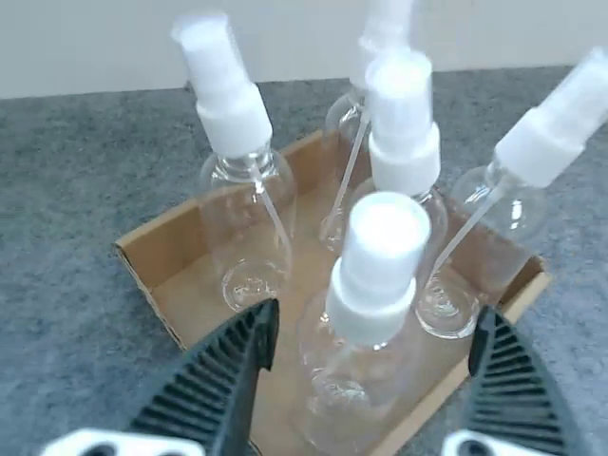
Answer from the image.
**Question:** does the camera sit more than 5.6in from the spot at x=16, y=106
**Answer:** yes

**Question:** Depth reading at the spot at x=575, y=182, in inches?
**Answer:** approximately 12.2in

**Question:** Estimate the camera's range to the spot at x=224, y=285. Use inches.
**Answer:** approximately 9.0in

**Question:** Need the camera-distance difference: the spot at x=206, y=209 minus the spot at x=552, y=119. Use inches.
**Answer:** approximately 1.4in

**Question:** Out of the spot at x=241, y=418 and the spot at x=166, y=193, which one is the farther away?
**Answer:** the spot at x=166, y=193

**Question:** What distance is there between the spot at x=575, y=182 and the spot at x=552, y=119, in inches?
**Answer:** approximately 8.1in

